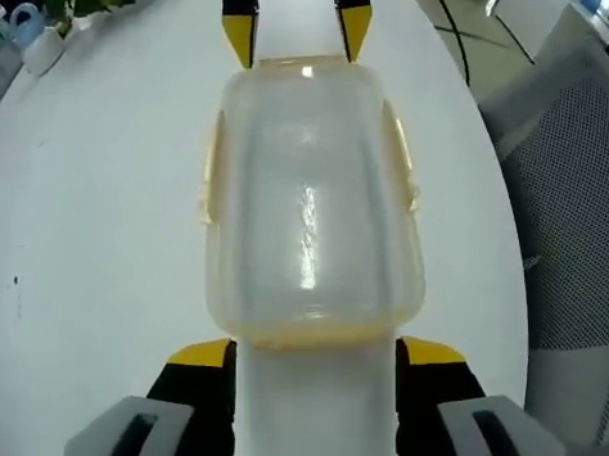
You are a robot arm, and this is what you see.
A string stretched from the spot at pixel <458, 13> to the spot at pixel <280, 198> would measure 103.8 inches.
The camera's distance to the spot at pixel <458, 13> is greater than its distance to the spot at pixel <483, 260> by 53.1 inches.
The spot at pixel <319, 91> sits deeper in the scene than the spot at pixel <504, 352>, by 3.0 inches.
